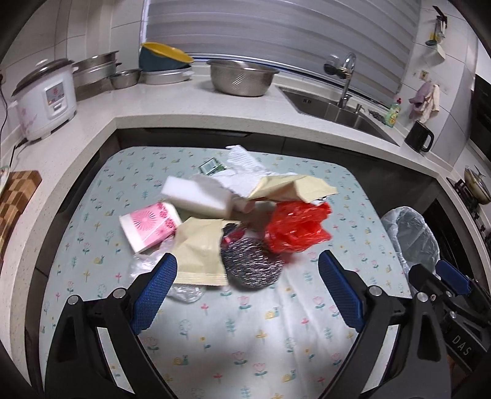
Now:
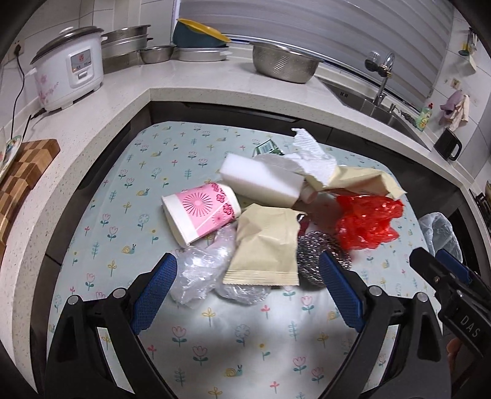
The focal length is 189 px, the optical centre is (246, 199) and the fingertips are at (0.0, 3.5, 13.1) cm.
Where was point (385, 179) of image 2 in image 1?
[300, 184]
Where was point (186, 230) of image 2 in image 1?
[135, 242]
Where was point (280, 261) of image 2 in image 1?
[205, 265]
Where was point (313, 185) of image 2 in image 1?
[241, 197]
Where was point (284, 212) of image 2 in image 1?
[211, 223]
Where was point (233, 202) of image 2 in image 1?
[174, 217]
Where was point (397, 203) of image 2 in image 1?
[314, 206]
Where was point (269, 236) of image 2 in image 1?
[194, 244]
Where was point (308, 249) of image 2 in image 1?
[236, 254]
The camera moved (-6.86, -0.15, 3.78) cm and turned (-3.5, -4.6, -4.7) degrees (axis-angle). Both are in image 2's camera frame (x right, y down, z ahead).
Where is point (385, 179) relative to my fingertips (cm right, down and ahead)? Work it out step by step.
Same point in image 1: (300, 184)
Lens distortion: too large to triangulate
Depth by eye: about 15.7 cm
Right of the camera: about 14.6 cm
Down from the camera: about -2.1 cm
Offset = (right, down, depth) - fingertips = (14.6, -2.1, 15.7) - (0.0, 3.5, 13.1) = (14.6, -5.6, 2.6) cm
Would closing now pinch that exact spot? no
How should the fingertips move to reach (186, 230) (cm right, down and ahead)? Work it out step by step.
Same point in image 1: (135, 242)
Lens distortion: too large to triangulate
Depth by eye: about 19.0 cm
Right of the camera: about -6.3 cm
Down from the camera: about 3.3 cm
Offset = (right, down, depth) - fingertips = (-6.3, 3.3, 19.0) - (0.0, 3.5, 13.1) = (-6.3, -0.2, 5.9) cm
Would closing now pinch that exact spot? no
